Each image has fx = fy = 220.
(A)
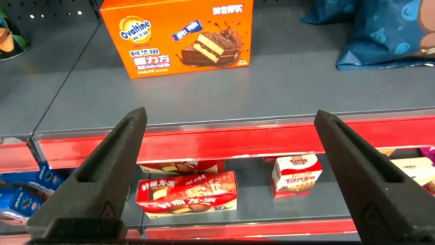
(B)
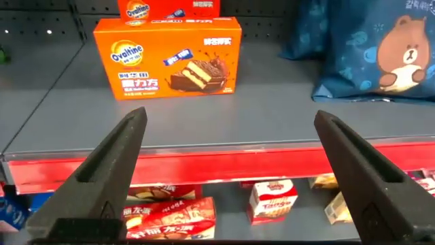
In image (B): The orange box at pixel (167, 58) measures 0.104m across.
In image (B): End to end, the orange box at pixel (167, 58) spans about 0.175m.
